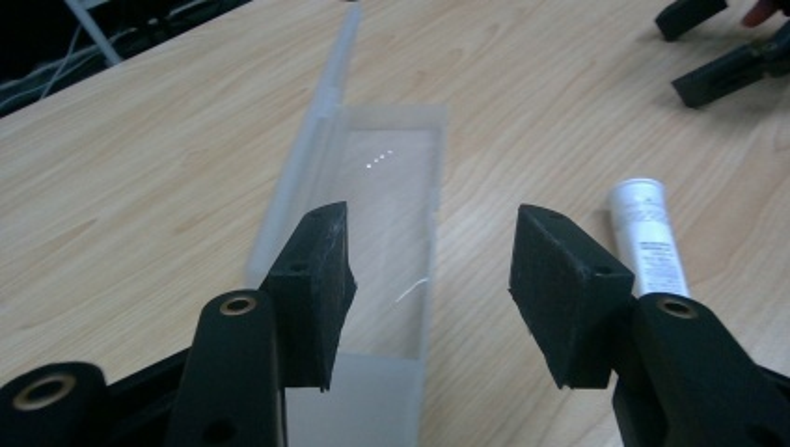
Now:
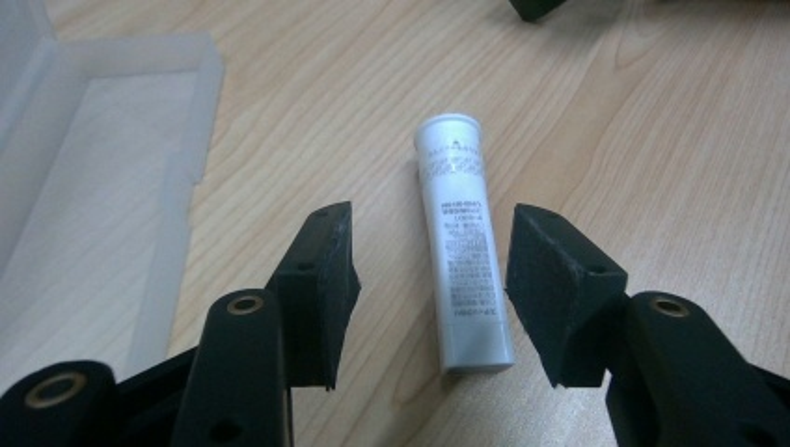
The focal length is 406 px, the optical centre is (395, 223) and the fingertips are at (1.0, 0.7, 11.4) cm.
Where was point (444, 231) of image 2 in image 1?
[643, 262]
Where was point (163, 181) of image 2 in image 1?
[411, 206]
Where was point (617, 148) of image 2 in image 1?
[779, 215]
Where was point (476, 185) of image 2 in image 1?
[666, 231]
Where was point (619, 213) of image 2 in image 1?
[783, 269]
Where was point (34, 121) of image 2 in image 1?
[328, 158]
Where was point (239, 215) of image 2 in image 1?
[469, 235]
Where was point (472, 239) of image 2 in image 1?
[666, 269]
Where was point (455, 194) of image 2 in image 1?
[651, 236]
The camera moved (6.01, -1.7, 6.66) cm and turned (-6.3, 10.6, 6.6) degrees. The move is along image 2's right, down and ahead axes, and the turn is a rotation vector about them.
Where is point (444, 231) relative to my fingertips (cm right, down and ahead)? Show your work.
In image 1: (643, 262)
Lens distortion: small
With the camera's turn undone = (643, 262) rotated by (6.3, -10.6, -6.6) degrees = (549, 194)
Shift in x = 549 - 444 = 105 px
Pixels from centre = 549 - 395 = 154 px
Depth = (focal length × move right - pixels from centre × move ahead) / shift = (406 × 6.01 - 154 × 6.66) / 105 = (2440.06 - 1025.64) / 105 = 1414.42 / 105 = 13.5 cm
Right of the camera = (x - centre x) × depth / focal length = (444 - 395) × 13.5 / 406 = 1.6 cm
Down from the camera = (y - centre y) × depth / focal length = (231 - 223) × 13.5 / 406 = 0.3 cm
From the fingertips = (right, down, depth) - fingertips = (1.6, 0.3, 13.5) - (1.0, 0.7, 11.4) = (0.6, -0.4, 2.1) cm
Between the fingers? no
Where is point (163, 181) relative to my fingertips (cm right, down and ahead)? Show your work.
In image 1: (411, 206)
Lens distortion: small
With the camera's turn undone = (411, 206) rotated by (6.3, -10.6, -6.6) degrees = (331, 163)
Shift in x = 331 - 163 = 168 px
Pixels from centre = 331 - 395 = -64 px
Depth = (focal length × move right - pixels from centre × move ahead) / shift = (406 × 6.01 - (-64) × 6.66) / 168 = (2440.06 - (-426.24)) / 168 = 2866.3 / 168 = 17.1 cm
Right of the camera = (x - centre x) × depth / focal length = (163 - 395) × 17.1 / 406 = -9.8 cm
Down from the camera = (y - centre y) × depth / focal length = (181 - 223) × 17.1 / 406 = -1.8 cm
From the fingertips = (right, down, depth) - fingertips = (-9.8, -1.8, 17.1) - (1.0, 0.7, 11.4) = (-10.8, -2.5, 5.7) cm
Between the fingers? no
